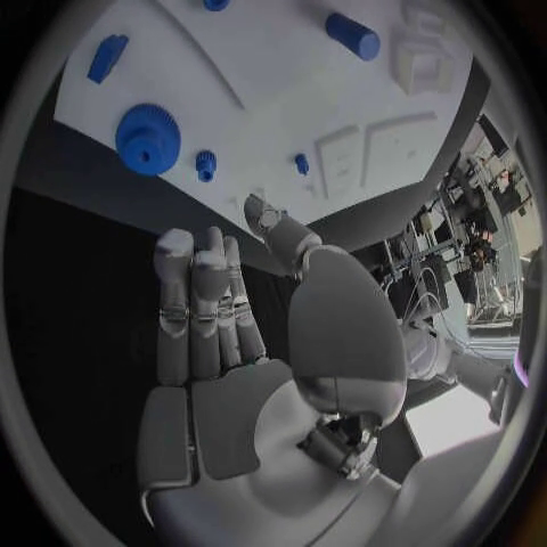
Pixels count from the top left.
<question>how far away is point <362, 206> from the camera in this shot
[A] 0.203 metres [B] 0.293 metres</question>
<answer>B</answer>
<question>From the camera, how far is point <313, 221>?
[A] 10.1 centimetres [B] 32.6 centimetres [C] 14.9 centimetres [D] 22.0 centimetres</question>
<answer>B</answer>
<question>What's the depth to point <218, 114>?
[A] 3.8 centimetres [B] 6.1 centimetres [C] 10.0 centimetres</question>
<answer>C</answer>
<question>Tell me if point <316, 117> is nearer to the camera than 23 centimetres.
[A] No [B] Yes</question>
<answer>B</answer>
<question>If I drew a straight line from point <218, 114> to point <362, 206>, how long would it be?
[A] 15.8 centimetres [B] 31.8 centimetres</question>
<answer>B</answer>
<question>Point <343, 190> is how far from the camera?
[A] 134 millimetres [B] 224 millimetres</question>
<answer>B</answer>
